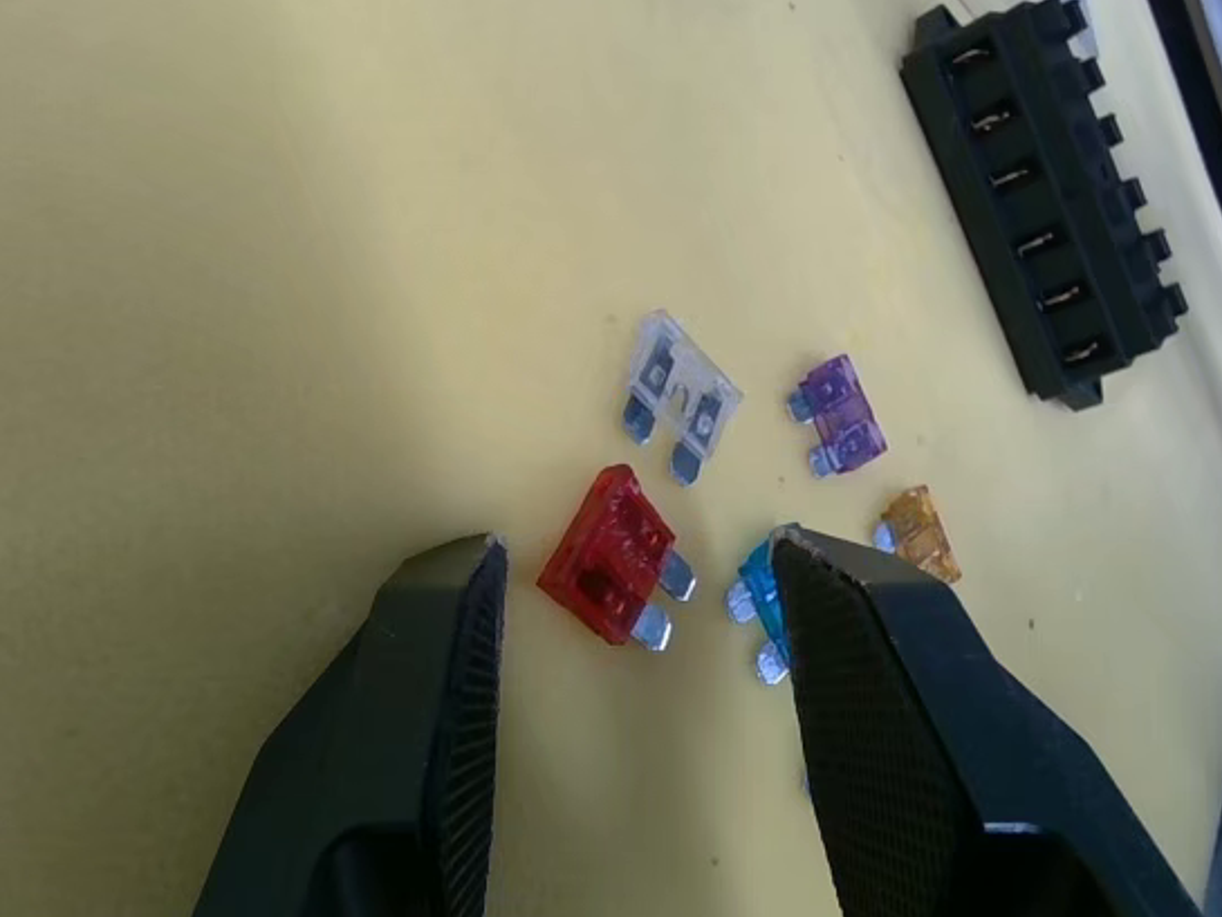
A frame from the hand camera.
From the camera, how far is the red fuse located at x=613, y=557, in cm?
Looks like 10.6 cm.
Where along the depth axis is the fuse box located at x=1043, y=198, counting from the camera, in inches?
Close to 8.4 in.
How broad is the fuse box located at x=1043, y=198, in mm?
About 43 mm, judging by the image.
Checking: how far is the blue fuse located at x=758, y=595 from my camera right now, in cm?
Somewhere near 12.5 cm.
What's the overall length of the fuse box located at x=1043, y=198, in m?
0.095 m end to end.
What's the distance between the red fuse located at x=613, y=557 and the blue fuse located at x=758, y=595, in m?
About 0.029 m, straight-line.
